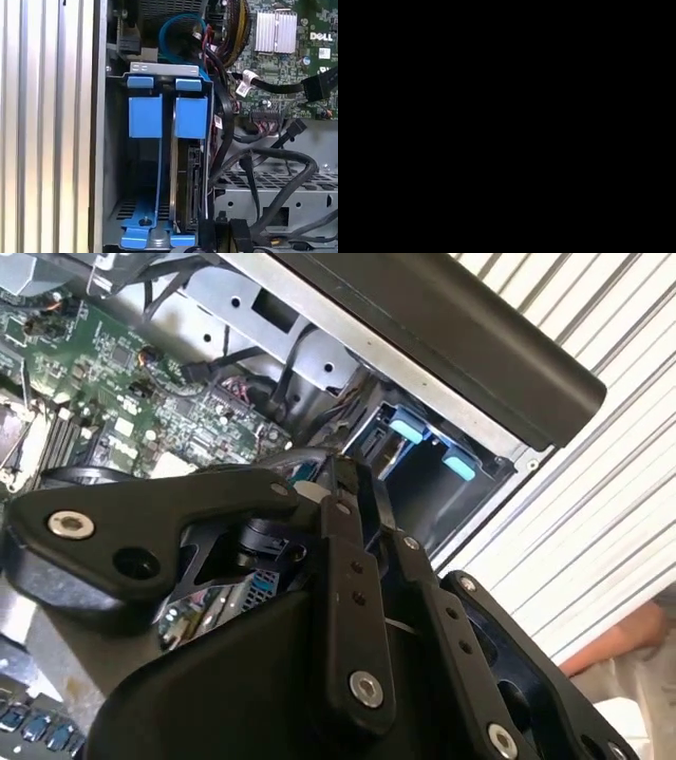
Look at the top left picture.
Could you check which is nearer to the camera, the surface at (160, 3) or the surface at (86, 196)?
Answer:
the surface at (160, 3)
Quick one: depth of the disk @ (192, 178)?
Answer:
21.5 cm
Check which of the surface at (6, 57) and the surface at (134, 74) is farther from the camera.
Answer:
the surface at (6, 57)
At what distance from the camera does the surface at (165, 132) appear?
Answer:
22.3 cm
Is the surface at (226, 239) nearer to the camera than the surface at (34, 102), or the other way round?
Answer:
the surface at (226, 239)
